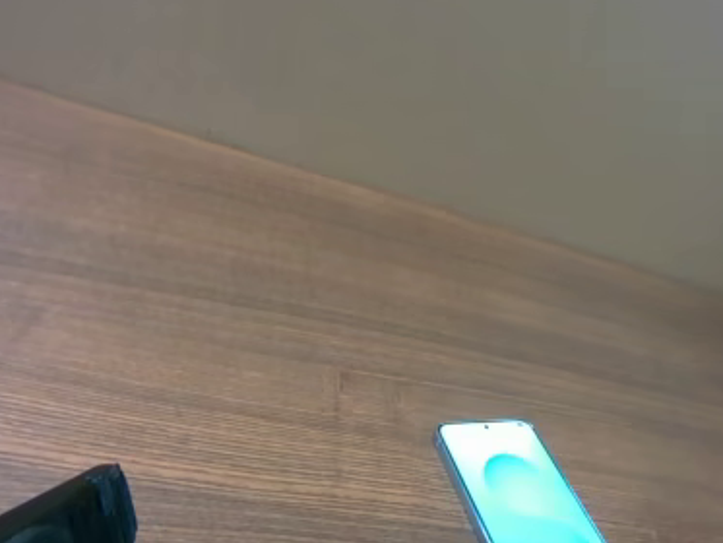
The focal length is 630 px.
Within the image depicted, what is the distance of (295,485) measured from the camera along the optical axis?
1.010 ft

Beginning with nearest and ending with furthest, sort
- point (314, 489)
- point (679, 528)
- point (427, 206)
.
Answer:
point (314, 489)
point (679, 528)
point (427, 206)

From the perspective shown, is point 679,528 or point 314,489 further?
point 679,528

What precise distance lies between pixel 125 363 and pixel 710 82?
0.57m

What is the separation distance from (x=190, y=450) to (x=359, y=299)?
185 millimetres

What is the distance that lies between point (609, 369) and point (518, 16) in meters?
0.32

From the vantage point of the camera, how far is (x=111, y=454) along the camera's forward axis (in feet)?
0.97

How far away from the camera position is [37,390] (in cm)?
31.3

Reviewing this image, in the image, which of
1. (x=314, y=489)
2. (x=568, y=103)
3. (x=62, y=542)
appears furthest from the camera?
(x=568, y=103)

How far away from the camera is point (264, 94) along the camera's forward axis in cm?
58.3

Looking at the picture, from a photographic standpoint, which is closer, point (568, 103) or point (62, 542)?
point (62, 542)

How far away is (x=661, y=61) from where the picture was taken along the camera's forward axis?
0.57 m

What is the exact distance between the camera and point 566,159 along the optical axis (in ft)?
2.05

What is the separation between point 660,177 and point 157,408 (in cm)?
55.2

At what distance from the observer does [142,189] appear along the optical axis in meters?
0.49

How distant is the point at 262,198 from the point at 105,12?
195mm

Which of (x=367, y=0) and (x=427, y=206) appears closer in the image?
(x=367, y=0)

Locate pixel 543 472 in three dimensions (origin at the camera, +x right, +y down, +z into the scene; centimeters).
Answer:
(10.6, 11.7, 35.4)

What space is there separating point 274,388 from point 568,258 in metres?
0.41

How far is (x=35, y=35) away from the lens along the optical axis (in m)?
0.55

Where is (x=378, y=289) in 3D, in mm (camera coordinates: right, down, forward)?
(15, 14, 481)

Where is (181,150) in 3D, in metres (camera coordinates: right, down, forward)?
(-0.153, -0.105, 0.568)

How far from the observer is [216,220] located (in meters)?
0.49
